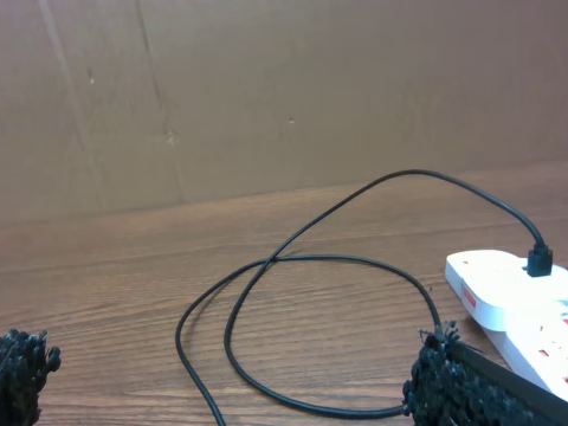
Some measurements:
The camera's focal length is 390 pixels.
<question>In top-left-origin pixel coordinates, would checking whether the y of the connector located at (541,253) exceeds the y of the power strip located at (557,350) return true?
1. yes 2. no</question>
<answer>2. no</answer>
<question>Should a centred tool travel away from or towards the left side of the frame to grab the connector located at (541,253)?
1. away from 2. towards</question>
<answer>1. away from</answer>
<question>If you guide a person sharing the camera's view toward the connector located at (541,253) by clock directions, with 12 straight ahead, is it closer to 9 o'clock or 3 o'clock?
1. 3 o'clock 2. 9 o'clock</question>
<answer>1. 3 o'clock</answer>
